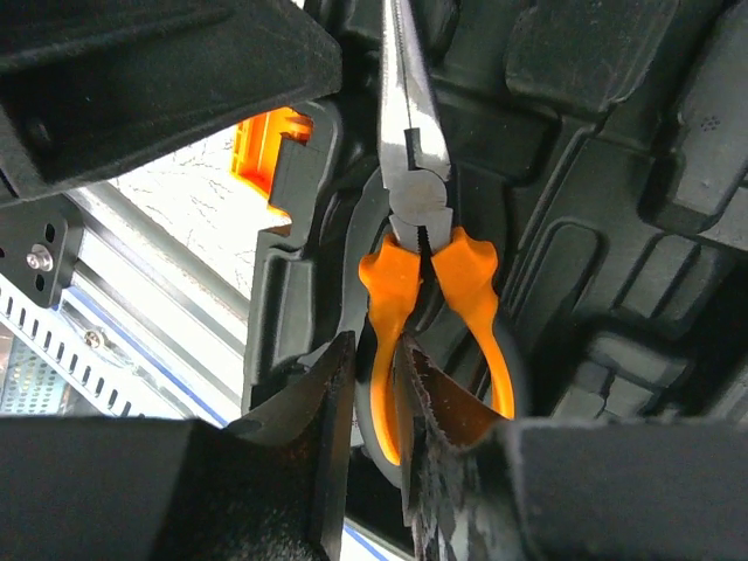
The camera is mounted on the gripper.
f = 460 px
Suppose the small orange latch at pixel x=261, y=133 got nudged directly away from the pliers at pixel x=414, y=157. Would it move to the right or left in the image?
Left.
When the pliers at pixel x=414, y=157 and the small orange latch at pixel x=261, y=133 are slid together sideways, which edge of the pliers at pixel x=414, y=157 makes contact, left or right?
Left.
